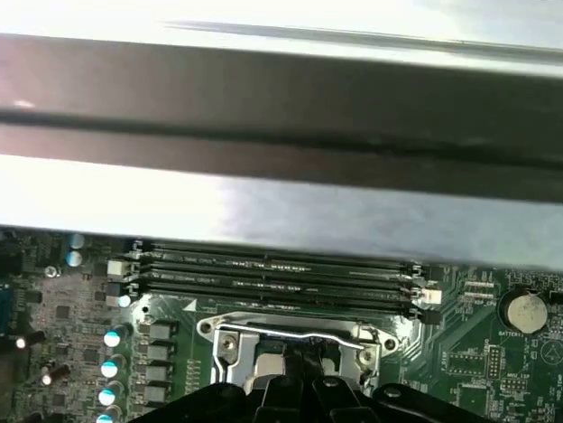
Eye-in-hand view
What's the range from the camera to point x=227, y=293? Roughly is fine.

It's about 18 cm away.

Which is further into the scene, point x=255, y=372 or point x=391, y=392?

Point x=255, y=372 sits farther back.

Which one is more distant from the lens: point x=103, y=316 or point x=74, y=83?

Point x=103, y=316 is farther.

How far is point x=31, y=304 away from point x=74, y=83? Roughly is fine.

It comes to 20 cm.

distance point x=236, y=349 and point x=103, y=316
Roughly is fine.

They're about 7 cm apart.

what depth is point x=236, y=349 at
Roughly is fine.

About 18 cm from the camera.

